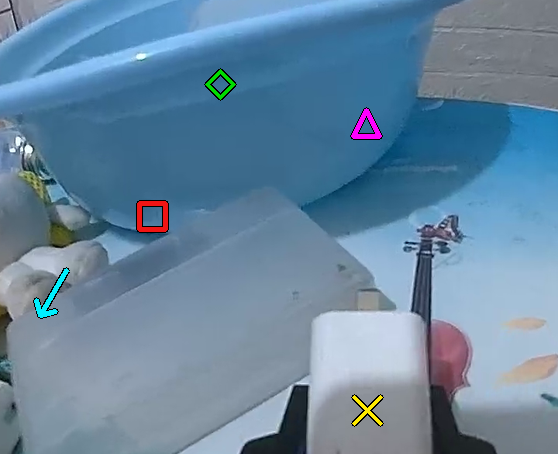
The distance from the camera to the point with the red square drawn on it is 0.186m.
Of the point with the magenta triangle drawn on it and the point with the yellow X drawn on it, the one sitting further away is the point with the magenta triangle drawn on it.
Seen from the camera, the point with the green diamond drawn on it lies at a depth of 0.137m.
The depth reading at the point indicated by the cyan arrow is 0.143m.
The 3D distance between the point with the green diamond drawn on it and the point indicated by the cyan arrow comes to 0.093m.
